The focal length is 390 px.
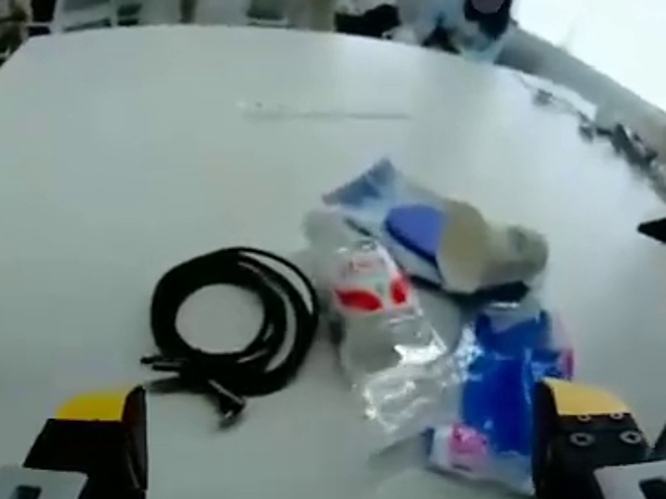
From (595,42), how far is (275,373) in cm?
273.9

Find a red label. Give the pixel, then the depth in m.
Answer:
(365, 297), 0.227 m

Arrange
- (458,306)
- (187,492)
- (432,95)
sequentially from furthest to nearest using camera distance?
1. (432,95)
2. (458,306)
3. (187,492)

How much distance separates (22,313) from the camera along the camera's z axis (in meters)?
0.205

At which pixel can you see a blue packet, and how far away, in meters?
[505, 392], 0.237 meters

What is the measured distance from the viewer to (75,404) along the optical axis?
0.082 m

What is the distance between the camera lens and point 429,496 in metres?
0.190

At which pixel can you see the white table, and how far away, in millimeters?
(123, 123), 413 millimeters

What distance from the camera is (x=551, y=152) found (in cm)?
69.8

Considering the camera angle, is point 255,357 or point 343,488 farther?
point 255,357

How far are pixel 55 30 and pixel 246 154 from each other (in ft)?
6.518

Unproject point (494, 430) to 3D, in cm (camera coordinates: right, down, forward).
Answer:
(10.4, 11.8, 21.6)

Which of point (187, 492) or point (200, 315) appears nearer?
point (187, 492)

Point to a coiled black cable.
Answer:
[236,315]

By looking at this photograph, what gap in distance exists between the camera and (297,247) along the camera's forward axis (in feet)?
1.060

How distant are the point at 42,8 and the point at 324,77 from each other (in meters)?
1.994

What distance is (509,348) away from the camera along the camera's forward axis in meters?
0.264

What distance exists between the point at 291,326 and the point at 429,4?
2.114 m

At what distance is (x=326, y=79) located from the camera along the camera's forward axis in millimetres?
670

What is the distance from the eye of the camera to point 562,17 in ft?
6.445

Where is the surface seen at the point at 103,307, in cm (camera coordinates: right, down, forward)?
(-15.8, 4.3, 23.2)
